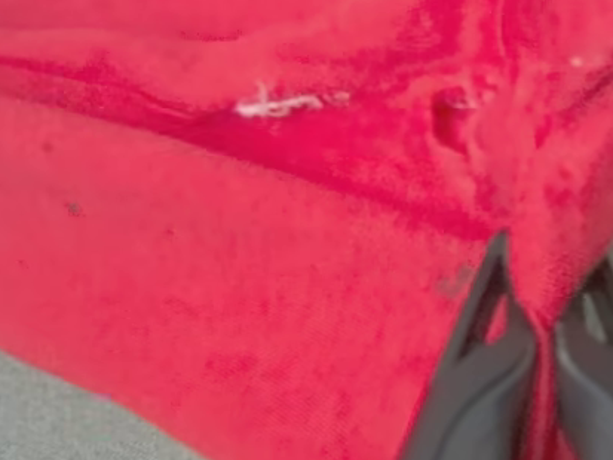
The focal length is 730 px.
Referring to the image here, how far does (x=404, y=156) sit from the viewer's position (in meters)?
0.16

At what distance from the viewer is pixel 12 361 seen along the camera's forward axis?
0.734 ft

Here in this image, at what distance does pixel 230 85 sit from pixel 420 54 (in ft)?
0.16

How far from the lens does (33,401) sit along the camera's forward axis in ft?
0.72

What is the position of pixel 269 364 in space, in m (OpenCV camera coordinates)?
(-0.008, 0.031, 0.180)

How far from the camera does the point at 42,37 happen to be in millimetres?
210

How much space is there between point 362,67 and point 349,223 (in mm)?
35

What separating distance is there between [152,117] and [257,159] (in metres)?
0.03

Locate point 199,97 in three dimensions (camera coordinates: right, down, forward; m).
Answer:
(-0.024, -0.032, 0.187)

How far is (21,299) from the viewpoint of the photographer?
0.721ft

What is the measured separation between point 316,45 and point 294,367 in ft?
0.24

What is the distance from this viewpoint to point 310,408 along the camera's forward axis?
0.560 ft

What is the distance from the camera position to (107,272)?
206 millimetres

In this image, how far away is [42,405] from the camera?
0.22m

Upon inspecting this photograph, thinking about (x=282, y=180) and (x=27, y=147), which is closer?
(x=282, y=180)

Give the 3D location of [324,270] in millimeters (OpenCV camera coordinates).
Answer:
(4, 9, 173)

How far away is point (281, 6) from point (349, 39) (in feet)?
0.12

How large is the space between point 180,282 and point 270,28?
0.07m

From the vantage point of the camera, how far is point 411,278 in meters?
0.16
